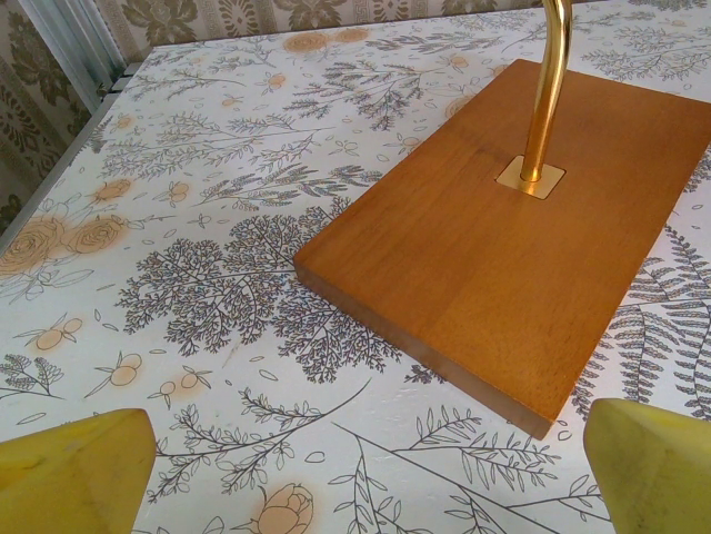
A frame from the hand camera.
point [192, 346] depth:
0.190 m
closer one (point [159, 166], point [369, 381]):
point [369, 381]
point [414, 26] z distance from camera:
0.374 m
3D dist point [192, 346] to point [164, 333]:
0.017 m
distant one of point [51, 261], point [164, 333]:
point [51, 261]
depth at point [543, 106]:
0.181 m
